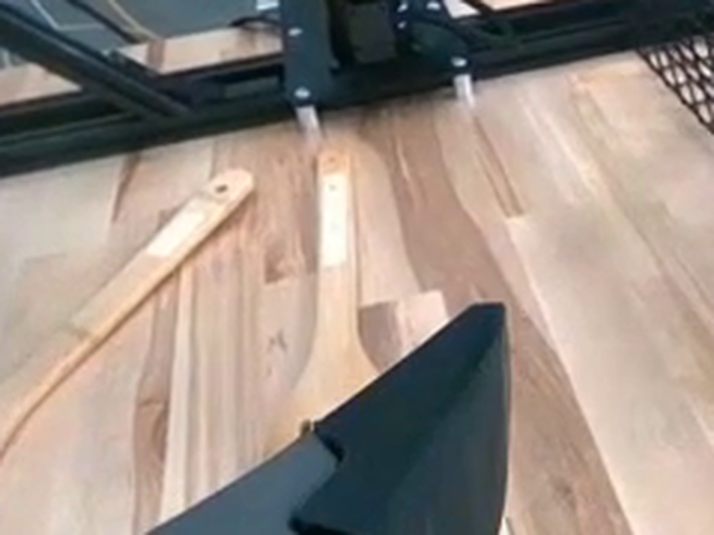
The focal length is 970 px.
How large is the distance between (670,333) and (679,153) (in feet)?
0.521

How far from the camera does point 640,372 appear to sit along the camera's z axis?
16.71 inches

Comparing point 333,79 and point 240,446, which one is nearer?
point 240,446

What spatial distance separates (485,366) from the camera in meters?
0.089

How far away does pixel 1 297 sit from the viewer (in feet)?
1.903

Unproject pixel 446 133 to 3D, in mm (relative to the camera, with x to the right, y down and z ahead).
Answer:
(58, -86, 628)

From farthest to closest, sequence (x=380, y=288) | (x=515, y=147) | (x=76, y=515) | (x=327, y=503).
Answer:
(x=515, y=147)
(x=380, y=288)
(x=76, y=515)
(x=327, y=503)

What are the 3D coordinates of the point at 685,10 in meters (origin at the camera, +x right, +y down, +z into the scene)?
(0.239, -0.188, 0.672)

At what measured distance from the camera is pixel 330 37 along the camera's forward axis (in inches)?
26.83

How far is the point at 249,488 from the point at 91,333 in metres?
0.469

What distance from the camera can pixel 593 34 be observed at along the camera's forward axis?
675mm

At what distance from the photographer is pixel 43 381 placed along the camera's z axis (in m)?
0.503

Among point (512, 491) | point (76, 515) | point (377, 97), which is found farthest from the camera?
point (377, 97)

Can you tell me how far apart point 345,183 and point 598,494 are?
0.281m

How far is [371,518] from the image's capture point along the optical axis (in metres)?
0.064

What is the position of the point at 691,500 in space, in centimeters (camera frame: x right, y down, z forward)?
(12.8, 9.1, 36.6)

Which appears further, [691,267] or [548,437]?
[691,267]

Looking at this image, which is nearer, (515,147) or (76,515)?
(76,515)

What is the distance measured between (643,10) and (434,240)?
0.941 feet

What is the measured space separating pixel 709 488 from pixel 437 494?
32.8cm

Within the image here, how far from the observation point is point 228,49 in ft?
2.586

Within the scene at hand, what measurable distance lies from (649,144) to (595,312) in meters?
0.157

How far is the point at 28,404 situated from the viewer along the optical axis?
1.622ft
